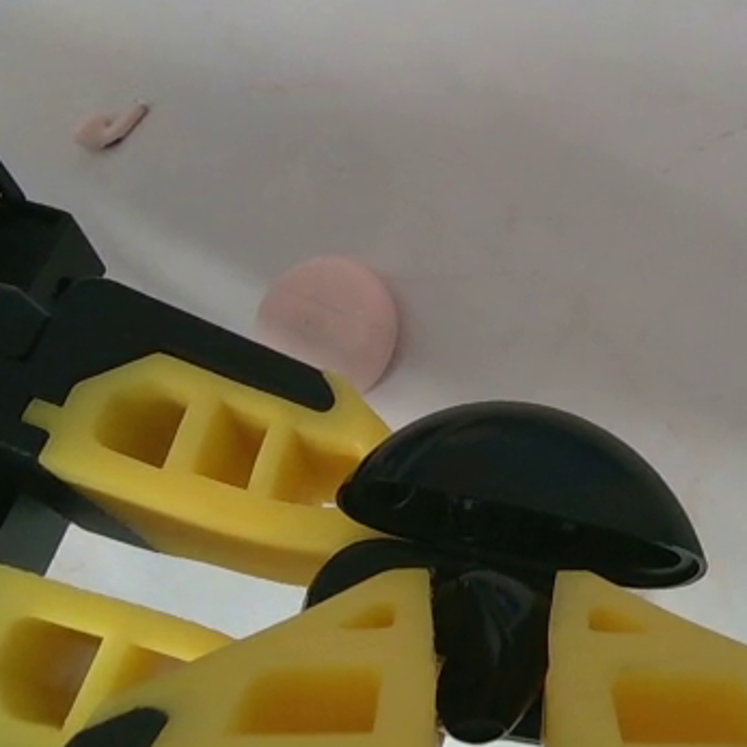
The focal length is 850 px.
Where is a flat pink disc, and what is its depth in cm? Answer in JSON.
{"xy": [329, 318], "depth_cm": 26.9}
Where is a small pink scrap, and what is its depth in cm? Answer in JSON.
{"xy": [111, 126], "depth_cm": 35.2}
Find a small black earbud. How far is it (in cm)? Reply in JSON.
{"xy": [493, 653], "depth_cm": 9.0}
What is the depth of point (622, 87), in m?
0.278
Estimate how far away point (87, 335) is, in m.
0.112
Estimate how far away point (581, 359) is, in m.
0.257
